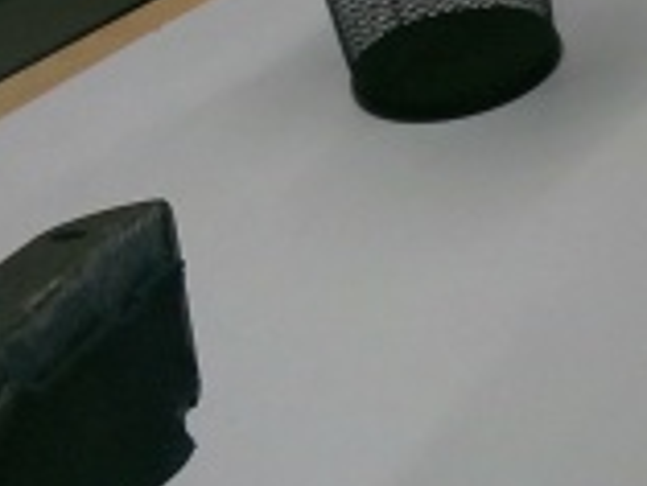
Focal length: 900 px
i need the depth for the point at x=616, y=30
Answer in m. 0.337 m
need distance the point at x=142, y=84 to the point at x=96, y=249
Answer in m. 0.350 m
How far away does the point at x=422, y=51 sit from the point where this was shot, in m? 0.311 m
Depth check: which is nearer the camera, the point at x=142, y=84 or the point at x=467, y=195? the point at x=467, y=195
What's the distance to the point at x=438, y=30 from the camera position, in m? 0.304 m
From the camera's point of view, is the point at x=550, y=43 or the point at x=96, y=249 farther away? the point at x=550, y=43
